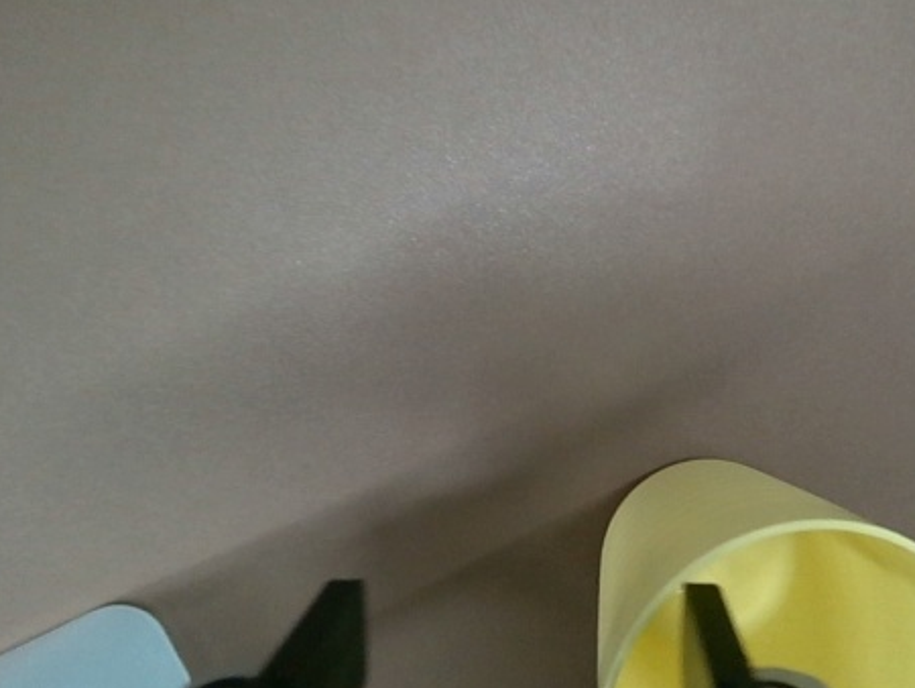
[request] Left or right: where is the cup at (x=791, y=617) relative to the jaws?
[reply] Right.
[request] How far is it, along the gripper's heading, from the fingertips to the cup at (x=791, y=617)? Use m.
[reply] 0.045 metres.
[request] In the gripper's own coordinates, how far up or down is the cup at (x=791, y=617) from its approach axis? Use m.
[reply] 0.022 metres down.
